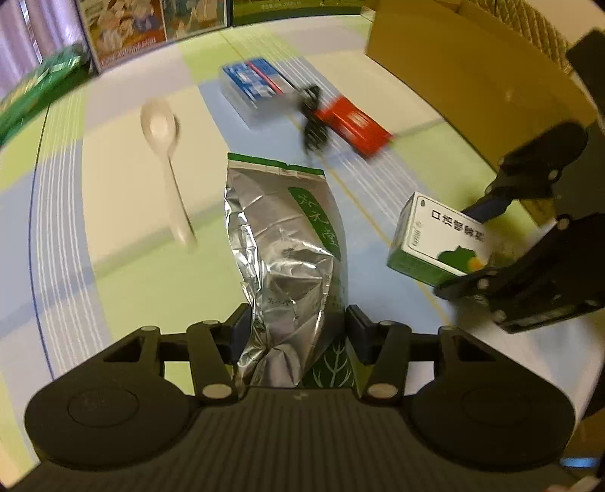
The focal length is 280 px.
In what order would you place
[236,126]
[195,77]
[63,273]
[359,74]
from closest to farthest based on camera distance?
1. [63,273]
2. [236,126]
3. [195,77]
4. [359,74]

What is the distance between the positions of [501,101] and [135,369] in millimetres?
332

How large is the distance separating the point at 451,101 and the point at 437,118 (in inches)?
1.13

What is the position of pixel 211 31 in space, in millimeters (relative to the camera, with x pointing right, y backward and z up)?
(-138, -333, 327)

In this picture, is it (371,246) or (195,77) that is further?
(195,77)

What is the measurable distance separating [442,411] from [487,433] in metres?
0.012

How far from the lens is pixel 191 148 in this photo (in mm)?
226

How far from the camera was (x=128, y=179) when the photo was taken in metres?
0.207

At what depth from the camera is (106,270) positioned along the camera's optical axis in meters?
0.173

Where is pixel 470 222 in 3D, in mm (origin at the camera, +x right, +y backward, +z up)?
(126, -181, 15)

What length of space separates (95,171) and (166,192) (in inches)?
3.55

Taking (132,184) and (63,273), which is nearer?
(63,273)

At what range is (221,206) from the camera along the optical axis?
205 mm

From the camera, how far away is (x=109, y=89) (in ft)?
0.855

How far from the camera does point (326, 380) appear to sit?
0.116 metres

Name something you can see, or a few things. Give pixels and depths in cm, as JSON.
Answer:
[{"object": "desk", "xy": [125, 182], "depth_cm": 20.5}, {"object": "carton", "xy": [473, 76], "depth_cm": 21.4}]

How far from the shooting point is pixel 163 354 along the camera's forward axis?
0.084m

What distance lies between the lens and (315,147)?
23.5 centimetres
